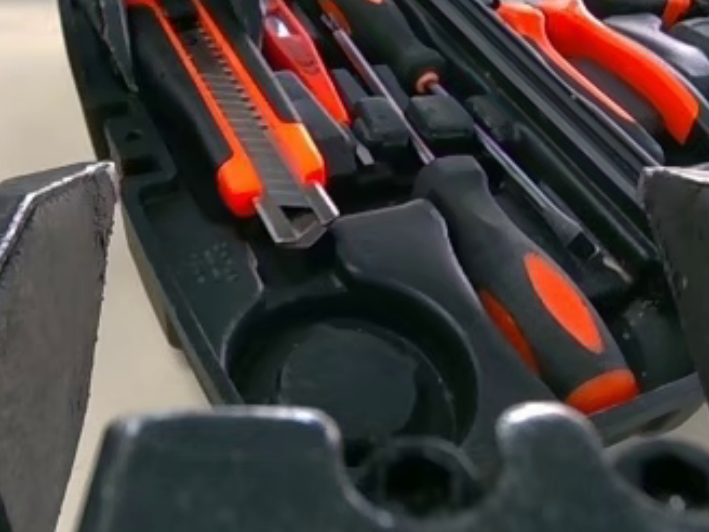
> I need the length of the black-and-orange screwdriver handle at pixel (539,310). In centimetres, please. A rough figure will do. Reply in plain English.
close to 8 centimetres
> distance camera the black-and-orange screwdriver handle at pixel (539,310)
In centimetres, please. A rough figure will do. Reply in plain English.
22 centimetres.
